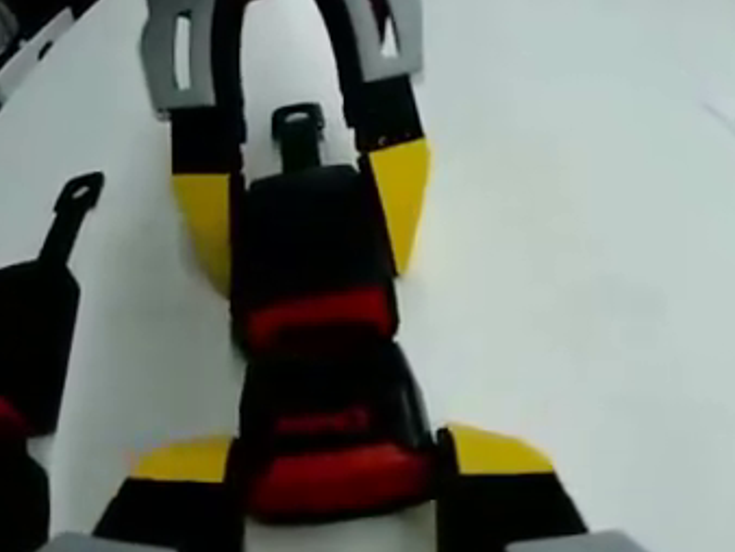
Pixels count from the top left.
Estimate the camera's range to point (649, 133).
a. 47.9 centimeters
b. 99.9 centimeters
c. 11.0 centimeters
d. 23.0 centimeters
d
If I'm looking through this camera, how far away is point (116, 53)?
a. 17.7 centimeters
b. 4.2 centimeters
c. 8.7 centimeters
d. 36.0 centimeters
d
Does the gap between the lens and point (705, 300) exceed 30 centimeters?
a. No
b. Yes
a
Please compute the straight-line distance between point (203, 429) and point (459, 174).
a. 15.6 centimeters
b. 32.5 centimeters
a
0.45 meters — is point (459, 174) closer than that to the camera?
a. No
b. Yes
b
